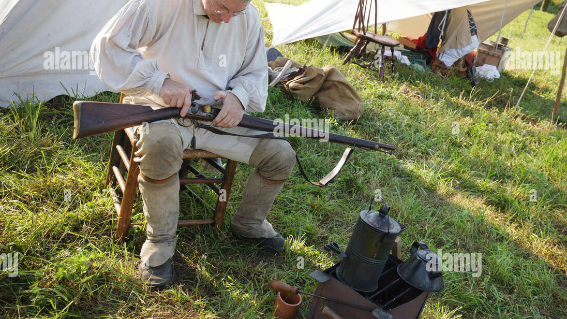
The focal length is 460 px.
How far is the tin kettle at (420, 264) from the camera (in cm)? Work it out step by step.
Endpoints: (421, 242), (421, 290)
Real size ~ 23.9 cm
Size in pixels = 290 - 242 = 48 px
Depth = focal length * real size / size in pixels = 460 * 23.9 / 48 = 229.0 cm
